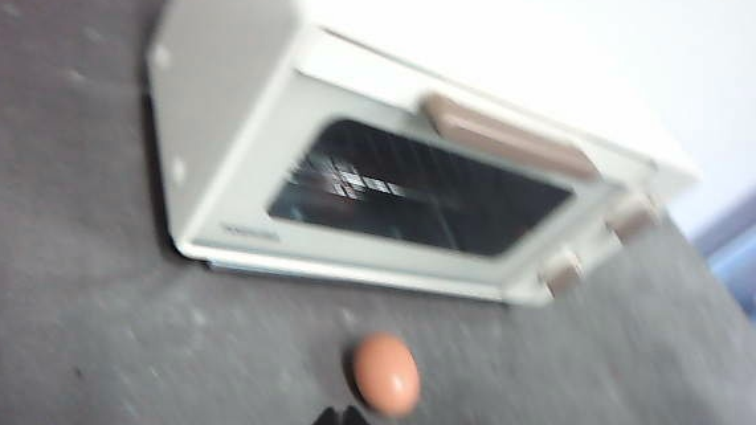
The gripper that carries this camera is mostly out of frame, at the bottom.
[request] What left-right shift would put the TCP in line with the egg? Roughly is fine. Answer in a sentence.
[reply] The horizontal offset in the image from the tool tip to the egg is 3 cm right.
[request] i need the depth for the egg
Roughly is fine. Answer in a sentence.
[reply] The camera sees the egg at a depth of 41 cm.
